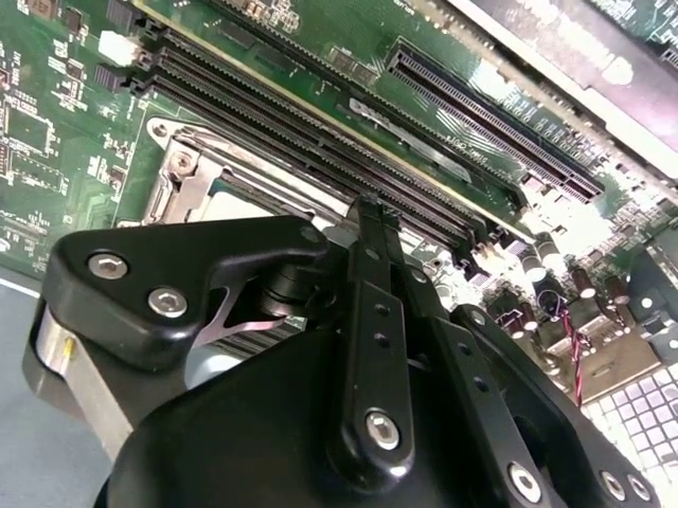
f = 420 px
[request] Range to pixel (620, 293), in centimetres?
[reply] 18
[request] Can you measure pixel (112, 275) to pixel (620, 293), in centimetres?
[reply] 19
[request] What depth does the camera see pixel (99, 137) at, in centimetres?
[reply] 16
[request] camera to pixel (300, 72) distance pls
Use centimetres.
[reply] 12
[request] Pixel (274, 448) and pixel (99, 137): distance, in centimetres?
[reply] 15
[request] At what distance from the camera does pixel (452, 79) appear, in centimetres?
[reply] 13
